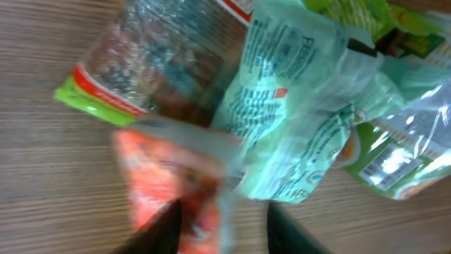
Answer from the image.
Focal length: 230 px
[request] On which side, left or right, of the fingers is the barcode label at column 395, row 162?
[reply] right
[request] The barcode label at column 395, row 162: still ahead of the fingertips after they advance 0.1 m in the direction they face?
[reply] no
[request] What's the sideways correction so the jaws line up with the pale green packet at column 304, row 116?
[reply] right: 3.7 cm
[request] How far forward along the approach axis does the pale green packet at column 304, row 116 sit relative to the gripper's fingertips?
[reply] 2.5 cm
